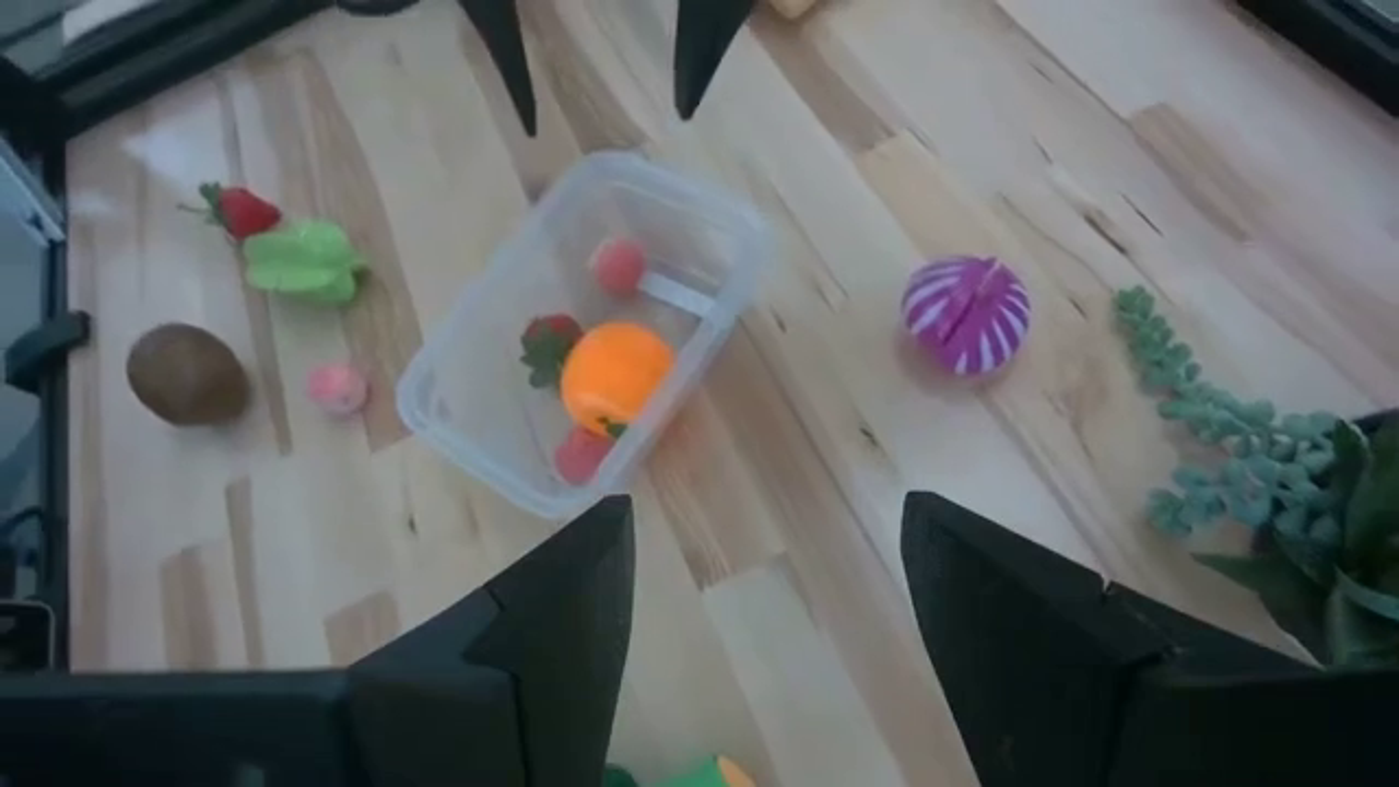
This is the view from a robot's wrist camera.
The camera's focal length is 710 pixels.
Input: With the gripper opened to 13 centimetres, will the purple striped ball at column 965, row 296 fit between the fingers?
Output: yes
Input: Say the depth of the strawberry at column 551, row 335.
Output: about 36.5 centimetres
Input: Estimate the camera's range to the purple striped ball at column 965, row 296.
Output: about 30.1 centimetres
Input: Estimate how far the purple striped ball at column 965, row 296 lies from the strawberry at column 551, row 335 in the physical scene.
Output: about 20.0 centimetres
